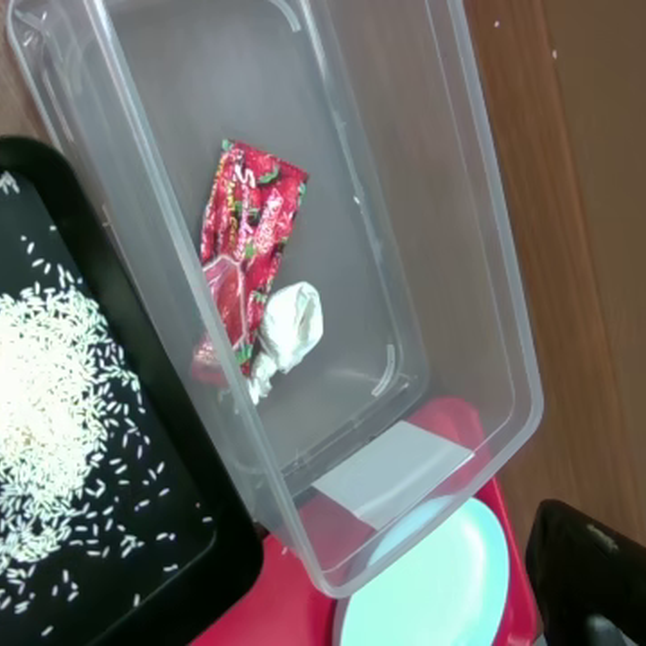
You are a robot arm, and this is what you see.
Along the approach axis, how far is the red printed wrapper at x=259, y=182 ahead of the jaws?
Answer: About 26.4 cm.
